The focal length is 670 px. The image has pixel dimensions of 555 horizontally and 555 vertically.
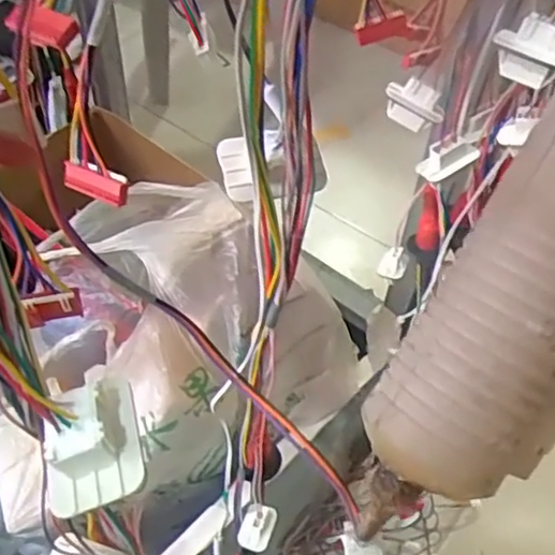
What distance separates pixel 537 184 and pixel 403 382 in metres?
0.058

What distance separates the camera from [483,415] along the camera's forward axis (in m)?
0.160

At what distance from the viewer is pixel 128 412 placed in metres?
0.210

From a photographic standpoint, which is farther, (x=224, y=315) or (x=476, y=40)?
(x=224, y=315)

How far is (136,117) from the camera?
1.401 m

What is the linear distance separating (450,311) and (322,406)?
18.15 inches

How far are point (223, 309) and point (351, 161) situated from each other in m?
0.738

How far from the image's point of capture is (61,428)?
19.0 cm

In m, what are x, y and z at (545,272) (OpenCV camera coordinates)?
(0.063, -0.001, 0.157)

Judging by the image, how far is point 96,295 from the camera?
59.1 centimetres

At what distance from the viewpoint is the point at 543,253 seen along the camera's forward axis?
0.517 feet

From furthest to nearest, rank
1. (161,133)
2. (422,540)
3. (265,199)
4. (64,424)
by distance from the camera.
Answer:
1. (161,133)
2. (422,540)
3. (265,199)
4. (64,424)

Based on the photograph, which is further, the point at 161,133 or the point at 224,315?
the point at 161,133

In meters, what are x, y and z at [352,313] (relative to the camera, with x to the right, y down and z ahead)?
(0.078, 0.038, 0.696)

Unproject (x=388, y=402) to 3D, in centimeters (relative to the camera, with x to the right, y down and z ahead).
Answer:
(2.8, 3.2, 17.0)

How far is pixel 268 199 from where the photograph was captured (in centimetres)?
26.8

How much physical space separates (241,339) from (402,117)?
20.3cm

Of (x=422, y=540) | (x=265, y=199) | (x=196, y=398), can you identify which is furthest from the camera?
(x=422, y=540)

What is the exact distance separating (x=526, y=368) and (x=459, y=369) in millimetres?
15

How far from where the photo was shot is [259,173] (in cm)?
25.9

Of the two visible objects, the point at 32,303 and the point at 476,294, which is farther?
the point at 32,303

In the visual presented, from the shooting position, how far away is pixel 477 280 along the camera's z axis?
16.5 centimetres

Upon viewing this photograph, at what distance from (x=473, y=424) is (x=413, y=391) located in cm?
1.6
